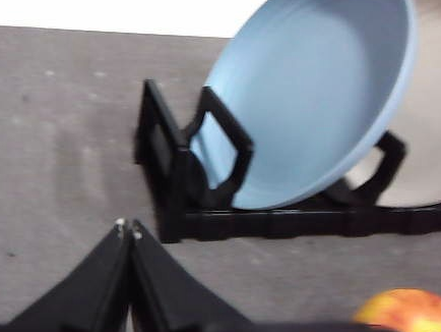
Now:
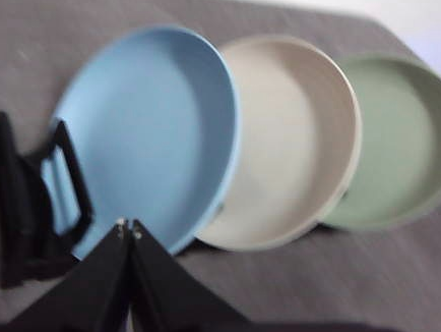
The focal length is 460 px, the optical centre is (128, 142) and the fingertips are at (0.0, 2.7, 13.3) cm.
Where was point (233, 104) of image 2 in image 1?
[406, 21]
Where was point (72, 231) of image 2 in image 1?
[230, 178]
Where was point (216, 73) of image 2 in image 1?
out of view
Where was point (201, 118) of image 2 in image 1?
[366, 55]
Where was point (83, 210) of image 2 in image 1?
[241, 147]
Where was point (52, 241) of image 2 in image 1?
[209, 193]
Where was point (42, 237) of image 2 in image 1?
[195, 196]
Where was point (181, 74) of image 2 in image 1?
[341, 22]
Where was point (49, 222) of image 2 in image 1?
[203, 181]
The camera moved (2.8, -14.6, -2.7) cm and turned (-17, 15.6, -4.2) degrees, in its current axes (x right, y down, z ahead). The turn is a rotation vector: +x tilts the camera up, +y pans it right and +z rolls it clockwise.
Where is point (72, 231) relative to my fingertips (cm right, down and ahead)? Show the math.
Match in image 1: (230, 178)
Lens distortion: small
With the camera's turn undone = (230, 178) rotated by (17, -15.6, 4.2) degrees = (105, 43)
Disparity in y = 43 - 231 = -188 px
Pixels from centre = 43 - 142 = -99 px
Depth = (focal length * move down - pixels from centre * move ahead) / disparity = (460 * (-14.6) - (-99) * (-2.7)) / (-188) = (-6716 - 267.3) / (-188) = -6983.3 / (-188) = 37.1 cm
Right of the camera = (x - centre x) * depth / focal length = (72 - 128) * 37.1 / 460 = -4.5 cm
Down from the camera = (y - centre y) * depth / focal length = (231 - 142) * 37.1 / 460 = 7.2 cm
Offset = (right, down, depth) - fingertips = (-4.5, 7.2, 37.1) - (0.0, 2.7, 13.3) = (-4.5, 4.5, 23.8) cm
Would the fingertips close on that exact spot? no
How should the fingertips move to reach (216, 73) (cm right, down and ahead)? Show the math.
Match in image 1: out of view, so can't triangulate
Depth ~ 34.1 cm
Right of the camera = (x - centre x) * depth / focal length = (216 - 128) * 34.1 / 460 = 6.5 cm
Down from the camera = (y - centre y) * depth / focal length = (73 - 142) * 34.1 / 460 = -5.1 cm
Offset = (right, down, depth) - fingertips = (6.5, -5.1, 34.1) - (0.0, 2.7, 13.3) = (6.5, -7.8, 20.8) cm
Would the fingertips close on that exact spot? no
